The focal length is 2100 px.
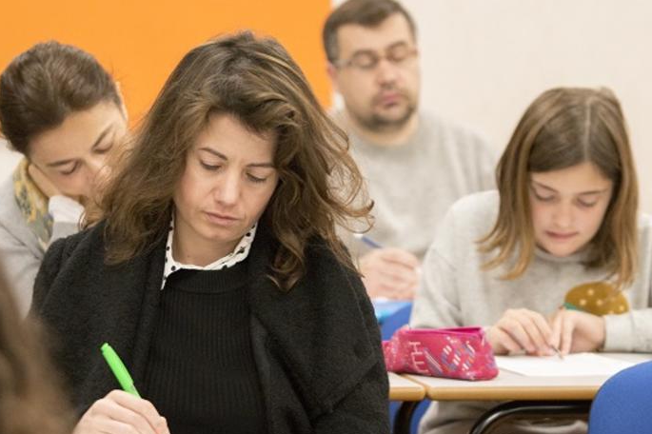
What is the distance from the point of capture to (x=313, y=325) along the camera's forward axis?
4.02 meters

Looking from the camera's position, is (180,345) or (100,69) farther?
(100,69)

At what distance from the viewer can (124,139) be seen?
14.3 ft

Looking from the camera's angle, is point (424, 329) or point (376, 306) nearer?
point (424, 329)

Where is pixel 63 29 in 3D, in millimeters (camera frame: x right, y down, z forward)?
(-1006, -716, 8034)

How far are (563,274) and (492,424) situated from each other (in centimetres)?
96

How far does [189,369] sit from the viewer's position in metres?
3.94

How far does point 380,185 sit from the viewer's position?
26.4 ft

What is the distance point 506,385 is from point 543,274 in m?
1.21

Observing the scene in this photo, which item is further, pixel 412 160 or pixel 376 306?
pixel 412 160

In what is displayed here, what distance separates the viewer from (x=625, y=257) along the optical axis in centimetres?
563

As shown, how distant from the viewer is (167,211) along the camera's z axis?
4114 millimetres

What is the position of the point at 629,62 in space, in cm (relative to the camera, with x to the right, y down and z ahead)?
(128, -65, 886)

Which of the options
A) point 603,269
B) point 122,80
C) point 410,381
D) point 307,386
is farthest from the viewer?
point 122,80

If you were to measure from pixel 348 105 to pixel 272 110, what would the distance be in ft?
14.1

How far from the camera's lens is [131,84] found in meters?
8.16

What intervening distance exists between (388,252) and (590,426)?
3.07 meters

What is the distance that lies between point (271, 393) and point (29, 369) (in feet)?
7.99

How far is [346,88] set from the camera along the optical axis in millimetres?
8209

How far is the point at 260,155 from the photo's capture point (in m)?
3.92

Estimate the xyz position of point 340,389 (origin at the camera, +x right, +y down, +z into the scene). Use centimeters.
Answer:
(3, 32, 390)

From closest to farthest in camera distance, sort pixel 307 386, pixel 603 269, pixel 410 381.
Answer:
pixel 307 386 < pixel 410 381 < pixel 603 269

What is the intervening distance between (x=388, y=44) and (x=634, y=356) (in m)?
2.95
